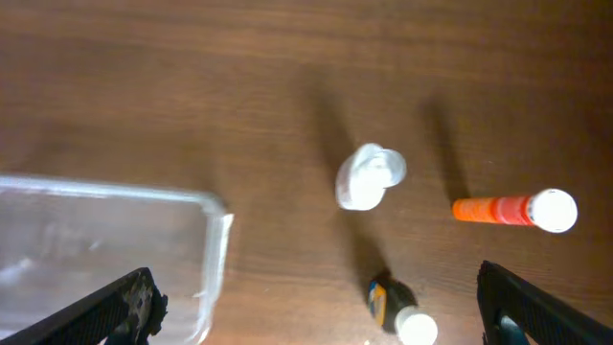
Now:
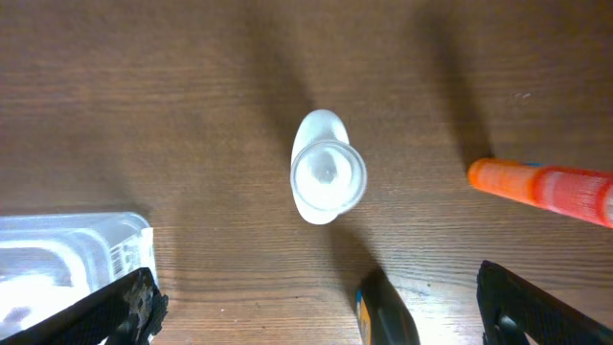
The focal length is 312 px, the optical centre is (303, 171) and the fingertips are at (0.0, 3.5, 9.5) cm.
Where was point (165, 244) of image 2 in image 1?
[233, 232]
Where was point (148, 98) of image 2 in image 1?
[243, 128]
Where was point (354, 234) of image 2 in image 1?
[372, 242]
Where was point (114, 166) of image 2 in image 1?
[210, 170]
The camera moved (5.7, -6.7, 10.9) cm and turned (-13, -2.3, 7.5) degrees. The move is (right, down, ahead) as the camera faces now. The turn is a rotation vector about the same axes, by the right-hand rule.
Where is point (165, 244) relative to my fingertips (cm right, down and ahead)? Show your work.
Same point in image 1: (233, 232)
Lens distortion: small
With the camera's turn undone = (233, 232) rotated by (13, 2.3, -7.5) degrees = (251, 168)
Disparity in x = 251 - 165 = 86 px
Pixels from centre = 251 - 303 = -52 px
Depth = (focal length × move right - pixels from centre × move ahead) / disparity = (312 × 5.7 - (-52) × 10.9) / 86 = (1778.4 - (-566.8)) / 86 = 2345.2 / 86 = 27.3 cm
Right of the camera ≈ -12.2 cm
Down from the camera ≈ 6.5 cm
Offset = (right, down, depth) - fingertips = (-12.2, 6.5, 27.3) - (0.0, 3.5, 9.5) = (-12.2, 3.0, 17.8) cm
If I closed now, would that point be between the fingertips? no
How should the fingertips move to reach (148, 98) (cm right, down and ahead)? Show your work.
Same point in image 1: (243, 128)
Lens distortion: small
With the camera's turn undone = (243, 128) rotated by (13, 2.3, -7.5) degrees = (243, 61)
Disparity in x = 243 - 148 = 95 px
Pixels from centre = 243 - 303 = -60 px
Depth = (focal length × move right - pixels from centre × move ahead) / disparity = (312 × 5.7 - (-60) × 10.9) / 95 = (1778.4 - (-654)) / 95 = 2432.4 / 95 = 25.6 cm
Right of the camera = (x - centre x) × depth / focal length = (148 - 303) × 25.6 / 312 = -12.7 cm
Down from the camera = (y - centre y) × depth / focal length = (98 - 171) × 25.6 / 312 = -6.0 cm
Offset = (right, down, depth) - fingertips = (-12.7, -6.0, 25.6) - (0.0, 3.5, 9.5) = (-12.7, -9.5, 16.1) cm
If I closed now, would that point be between the fingertips? no
